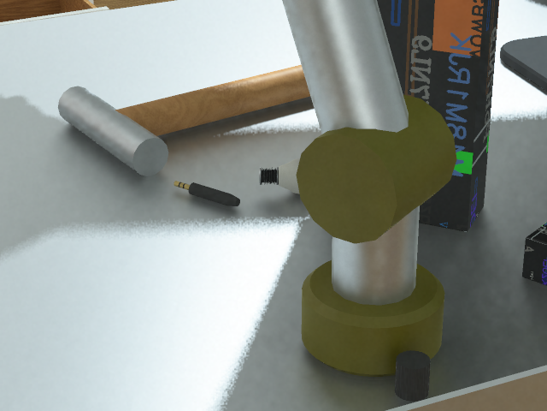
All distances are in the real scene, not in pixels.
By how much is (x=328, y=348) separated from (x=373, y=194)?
0.091 meters

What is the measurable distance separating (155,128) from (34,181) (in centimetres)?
9.7

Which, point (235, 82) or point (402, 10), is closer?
point (402, 10)

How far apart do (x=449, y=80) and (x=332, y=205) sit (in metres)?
0.167

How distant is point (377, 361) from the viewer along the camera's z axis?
0.675 m

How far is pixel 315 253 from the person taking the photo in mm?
799

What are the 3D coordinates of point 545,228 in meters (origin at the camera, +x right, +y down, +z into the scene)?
(0.154, 0.013, 0.770)

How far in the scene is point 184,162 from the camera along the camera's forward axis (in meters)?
0.914

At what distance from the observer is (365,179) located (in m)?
0.636

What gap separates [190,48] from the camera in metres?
1.112

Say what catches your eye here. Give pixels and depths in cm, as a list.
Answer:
- hammer (173,114): 94.1 cm
- cap (412,375): 65.7 cm

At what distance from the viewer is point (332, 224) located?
658mm

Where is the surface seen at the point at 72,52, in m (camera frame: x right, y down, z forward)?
(-0.163, -0.124, 1.104)

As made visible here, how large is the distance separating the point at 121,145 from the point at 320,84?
280 millimetres

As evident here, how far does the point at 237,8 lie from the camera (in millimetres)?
1205

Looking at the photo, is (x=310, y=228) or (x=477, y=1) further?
(x=310, y=228)

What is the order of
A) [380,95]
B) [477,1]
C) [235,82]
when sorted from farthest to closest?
[235,82] > [477,1] > [380,95]

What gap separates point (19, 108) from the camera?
99.9 centimetres
